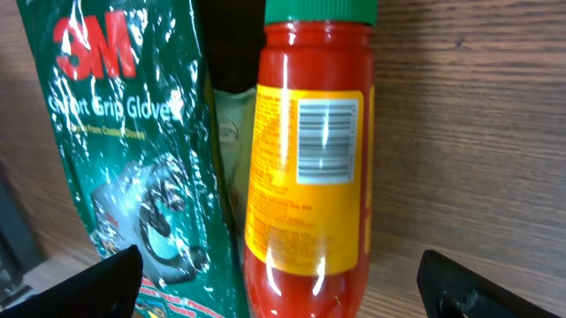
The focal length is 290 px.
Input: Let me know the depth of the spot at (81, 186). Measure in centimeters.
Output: Looks like 18.6 cm.
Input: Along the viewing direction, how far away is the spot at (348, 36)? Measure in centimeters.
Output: Somewhere near 9.6 cm.
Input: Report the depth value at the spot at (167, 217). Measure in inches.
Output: Maybe 6.1 in.
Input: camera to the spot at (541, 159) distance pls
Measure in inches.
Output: It's about 4.4 in away.
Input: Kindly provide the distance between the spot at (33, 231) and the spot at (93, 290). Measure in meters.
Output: ~0.487 m
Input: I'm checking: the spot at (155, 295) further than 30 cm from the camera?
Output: No.
